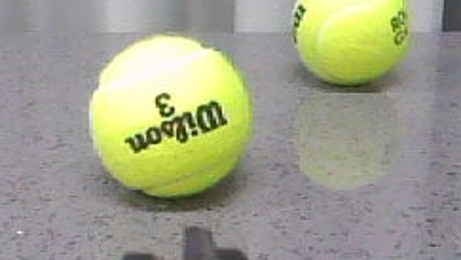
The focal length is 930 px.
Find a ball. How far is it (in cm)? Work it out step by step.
Position in the image: (169, 109)
Edge pixels: (90, 116), (251, 116)
Apparent size = 251 - 90 = 161 px
True size: about 6.6 cm
Depth = focal length * true size / apparent size = 930 * 6.6 / 161 = 38.1 cm
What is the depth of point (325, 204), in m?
0.39
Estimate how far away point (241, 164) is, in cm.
43.3
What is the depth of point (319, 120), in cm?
49.0
